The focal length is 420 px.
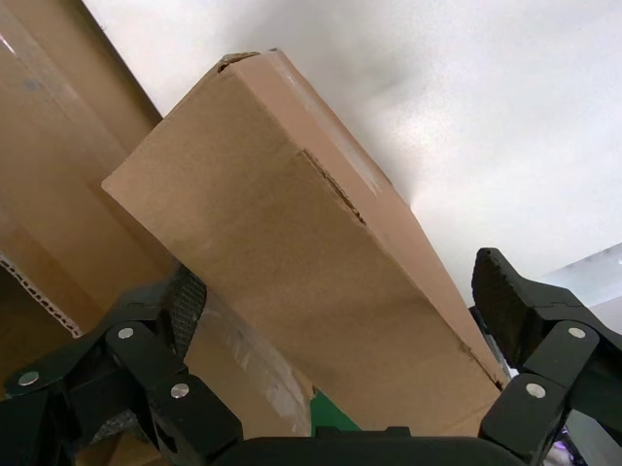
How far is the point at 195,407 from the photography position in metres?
0.08

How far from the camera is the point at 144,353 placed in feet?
0.32

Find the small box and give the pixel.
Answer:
(300, 244)

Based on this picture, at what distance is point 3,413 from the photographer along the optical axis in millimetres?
80

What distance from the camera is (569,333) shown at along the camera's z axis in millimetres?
105
